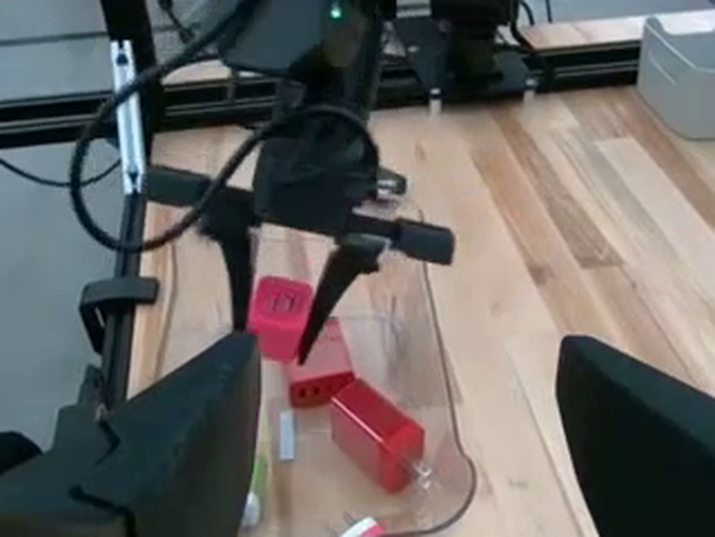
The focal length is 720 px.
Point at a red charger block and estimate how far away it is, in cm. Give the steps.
Position in the image: (379, 437)
Edges: (333, 396), (413, 467)
Span in pixels = sqrt((413 - 333)**2 + (467 - 396)**2) = 107 px
Physical span ~ 6.4 cm
Distance from the camera = focal length * physical span / span in pixels = 720 * 6.4 / 107 = 43.1 cm
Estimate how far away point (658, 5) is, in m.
3.24
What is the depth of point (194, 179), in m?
0.41
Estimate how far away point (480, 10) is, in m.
0.75
